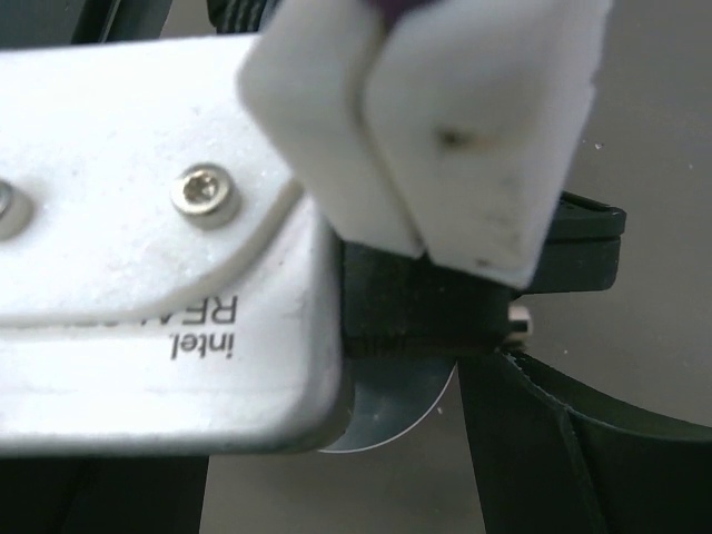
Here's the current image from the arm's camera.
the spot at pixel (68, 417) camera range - 4 cm
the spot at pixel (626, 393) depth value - 20 cm
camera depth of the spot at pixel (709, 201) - 20 cm
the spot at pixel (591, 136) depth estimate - 21 cm
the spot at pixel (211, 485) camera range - 6 cm
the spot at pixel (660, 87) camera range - 21 cm
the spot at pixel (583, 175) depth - 21 cm
